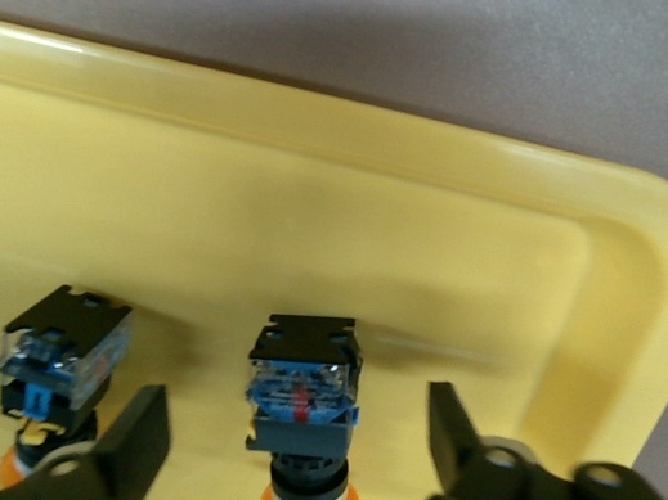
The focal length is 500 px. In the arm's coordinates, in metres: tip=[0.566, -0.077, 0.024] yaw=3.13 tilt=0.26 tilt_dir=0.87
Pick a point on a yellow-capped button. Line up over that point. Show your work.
Yellow-capped button: at (304, 405)
Spot straight below the gripper: (298, 401)
Gap right in the picture ≈ 0.002 m
Gap up in the picture ≈ 0.000 m
Picture right, in the arm's axes = (cos(yaw), sin(yaw)) = (cos(3.13), sin(3.13)) = (-1.000, 0.012)
Picture up, in the arm's axes = (-sin(yaw), cos(yaw)) = (-0.012, -1.000)
Move = gap right × picture right + gap up × picture up = 0.002 × (-1.000, 0.012) + 0.000 × (-0.012, -1.000) = (-0.002, 0.000) m
Goal = tip + move = (0.566, -0.077) + (-0.002, 0.000) = (0.564, -0.077) m
Distance to move = √((-0.002)² + 0.000²) = 0.002 m
Lined up to begin with (within 0.02 m)? 0.002 < 0.02, so yes
